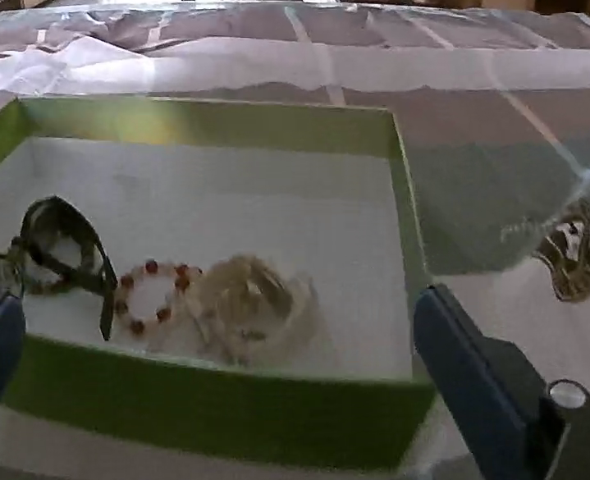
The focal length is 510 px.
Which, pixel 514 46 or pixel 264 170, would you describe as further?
pixel 514 46

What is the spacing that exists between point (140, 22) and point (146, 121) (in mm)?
455

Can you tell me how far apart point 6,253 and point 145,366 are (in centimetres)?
18.8

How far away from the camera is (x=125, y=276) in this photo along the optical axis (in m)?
0.286

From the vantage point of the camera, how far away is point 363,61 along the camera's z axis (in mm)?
536

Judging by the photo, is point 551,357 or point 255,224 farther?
point 255,224

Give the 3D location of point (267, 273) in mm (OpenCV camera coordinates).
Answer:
(-13, 17, 253)

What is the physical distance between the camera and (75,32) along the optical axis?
0.650 meters

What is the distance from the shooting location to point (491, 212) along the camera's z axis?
0.358 meters

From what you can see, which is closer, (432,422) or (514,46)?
(432,422)

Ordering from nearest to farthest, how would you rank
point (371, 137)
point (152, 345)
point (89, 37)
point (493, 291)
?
point (152, 345), point (493, 291), point (371, 137), point (89, 37)

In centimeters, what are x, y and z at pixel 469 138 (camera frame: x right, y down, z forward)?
(16.4, -8.8, 44.3)

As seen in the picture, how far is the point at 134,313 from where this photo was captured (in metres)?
0.267

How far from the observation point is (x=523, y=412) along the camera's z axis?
0.076 m

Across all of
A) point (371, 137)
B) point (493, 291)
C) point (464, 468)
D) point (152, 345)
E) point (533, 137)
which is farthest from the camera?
point (533, 137)

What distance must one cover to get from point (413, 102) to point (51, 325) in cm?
40.2

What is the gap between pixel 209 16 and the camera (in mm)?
721

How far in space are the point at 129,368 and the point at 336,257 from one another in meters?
0.169

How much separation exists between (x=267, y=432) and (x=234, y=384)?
3.5 centimetres

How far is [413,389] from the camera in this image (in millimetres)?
161

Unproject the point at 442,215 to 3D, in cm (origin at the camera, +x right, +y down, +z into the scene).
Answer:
(10.6, -1.5, 35.3)

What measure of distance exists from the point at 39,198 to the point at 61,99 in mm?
77

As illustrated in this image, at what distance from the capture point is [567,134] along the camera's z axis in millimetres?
458
